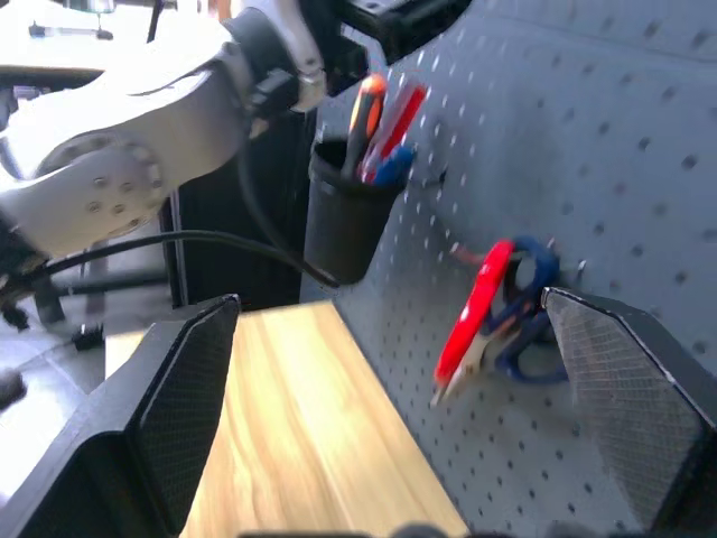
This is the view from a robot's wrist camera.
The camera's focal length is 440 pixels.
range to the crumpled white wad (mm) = Crumpled white wad not found.
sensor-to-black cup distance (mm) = 335
